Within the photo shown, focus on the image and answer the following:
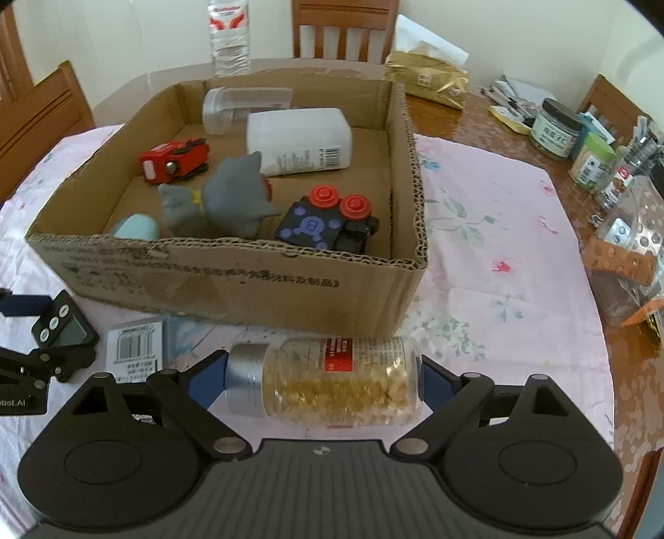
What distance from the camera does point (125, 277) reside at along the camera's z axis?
0.15 metres

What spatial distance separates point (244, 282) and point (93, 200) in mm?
178

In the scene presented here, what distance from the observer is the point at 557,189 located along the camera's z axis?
293mm

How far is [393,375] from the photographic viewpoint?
11.7 cm

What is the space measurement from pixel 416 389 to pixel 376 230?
109mm

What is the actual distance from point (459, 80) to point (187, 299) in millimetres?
450

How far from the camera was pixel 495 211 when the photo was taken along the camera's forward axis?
257 millimetres

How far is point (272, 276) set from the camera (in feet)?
0.45

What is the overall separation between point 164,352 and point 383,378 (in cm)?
13.3

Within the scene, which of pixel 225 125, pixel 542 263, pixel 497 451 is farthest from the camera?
pixel 225 125

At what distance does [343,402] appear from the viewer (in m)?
0.12

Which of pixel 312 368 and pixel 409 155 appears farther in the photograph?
pixel 409 155

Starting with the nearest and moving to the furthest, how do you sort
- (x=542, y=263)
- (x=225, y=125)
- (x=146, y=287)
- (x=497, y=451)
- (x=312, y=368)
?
1. (x=497, y=451)
2. (x=312, y=368)
3. (x=146, y=287)
4. (x=542, y=263)
5. (x=225, y=125)

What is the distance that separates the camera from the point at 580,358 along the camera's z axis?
0.18 meters

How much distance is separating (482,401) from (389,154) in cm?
25.9

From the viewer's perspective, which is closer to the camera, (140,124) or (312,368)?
(312,368)

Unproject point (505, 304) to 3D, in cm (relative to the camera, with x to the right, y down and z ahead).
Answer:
(13.8, 1.5, 20.2)

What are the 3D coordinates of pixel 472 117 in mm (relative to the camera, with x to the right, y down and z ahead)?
(230, -255, 379)

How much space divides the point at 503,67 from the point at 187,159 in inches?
51.91

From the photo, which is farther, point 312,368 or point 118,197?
point 118,197

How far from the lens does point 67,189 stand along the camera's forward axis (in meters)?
0.17

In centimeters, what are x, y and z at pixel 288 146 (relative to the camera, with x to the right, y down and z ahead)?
(-2.6, -10.8, 22.3)

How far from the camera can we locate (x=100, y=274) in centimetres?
15.7
